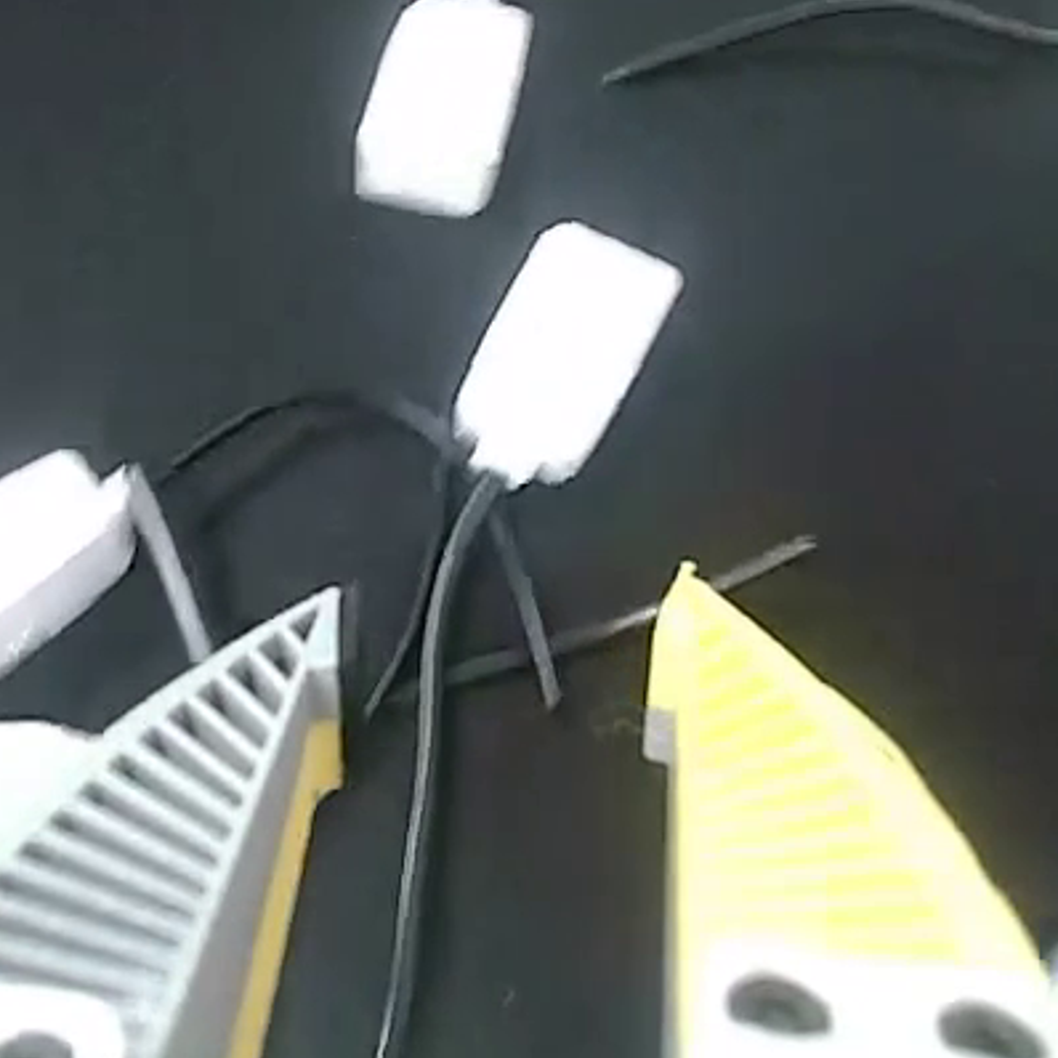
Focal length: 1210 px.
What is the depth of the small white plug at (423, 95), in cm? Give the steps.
True size ≈ 3.2 cm
Edge pixels: (373, 82), (512, 119)
Size in pixels = sqrt((512 - 373)^2 + (119 - 82)^2) = 144 px
Distance from the camera = focal length * true size / size in pixels = 1210 * 3.2 / 144 = 26.9 cm
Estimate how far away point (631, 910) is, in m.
0.224
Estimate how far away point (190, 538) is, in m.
0.248
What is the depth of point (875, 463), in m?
0.265
